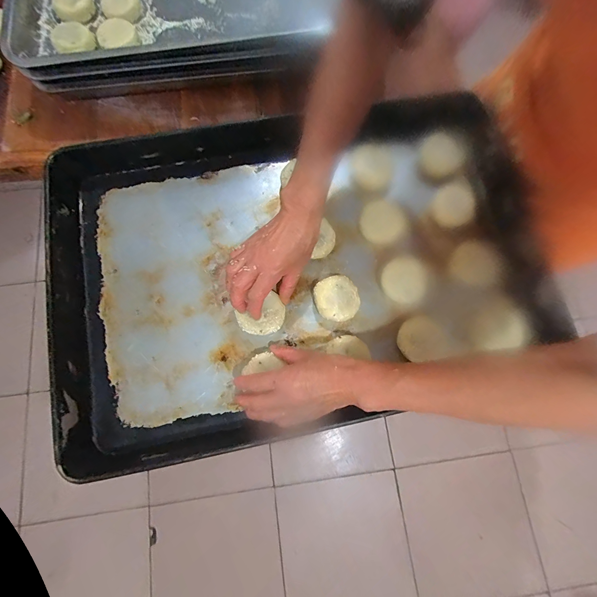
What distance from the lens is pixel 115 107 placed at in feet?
1.68

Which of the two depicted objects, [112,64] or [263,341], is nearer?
[263,341]

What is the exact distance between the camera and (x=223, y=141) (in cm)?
40.8

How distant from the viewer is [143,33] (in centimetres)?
48.9

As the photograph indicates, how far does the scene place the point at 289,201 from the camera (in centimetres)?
32.6

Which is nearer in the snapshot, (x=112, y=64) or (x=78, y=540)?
(x=112, y=64)

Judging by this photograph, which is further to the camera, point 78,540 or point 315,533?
point 78,540

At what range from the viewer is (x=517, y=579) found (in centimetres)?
95.4

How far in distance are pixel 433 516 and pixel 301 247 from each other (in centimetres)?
121.6

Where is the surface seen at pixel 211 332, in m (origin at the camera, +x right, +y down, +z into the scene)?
(-0.112, 0.044, 0.379)

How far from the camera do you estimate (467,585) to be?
933 millimetres

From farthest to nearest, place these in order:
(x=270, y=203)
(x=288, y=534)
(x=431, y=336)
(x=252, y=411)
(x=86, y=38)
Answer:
(x=288, y=534) > (x=86, y=38) > (x=270, y=203) > (x=431, y=336) > (x=252, y=411)

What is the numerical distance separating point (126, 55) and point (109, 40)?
3.12 inches

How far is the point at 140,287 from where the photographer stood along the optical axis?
386mm

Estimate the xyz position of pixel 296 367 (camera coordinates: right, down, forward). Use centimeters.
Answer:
(-0.2, 7.2, 31.2)

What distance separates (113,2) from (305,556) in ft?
5.09

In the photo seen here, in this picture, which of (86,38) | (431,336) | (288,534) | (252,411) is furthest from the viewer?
(288,534)

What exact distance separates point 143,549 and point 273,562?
0.72 meters

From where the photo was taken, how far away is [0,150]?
49.3cm

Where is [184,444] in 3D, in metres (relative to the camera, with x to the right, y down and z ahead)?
(-0.129, 0.165, 0.335)

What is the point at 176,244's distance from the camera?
0.40 metres

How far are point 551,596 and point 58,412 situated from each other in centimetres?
150.0

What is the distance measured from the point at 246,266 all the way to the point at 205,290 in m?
0.10
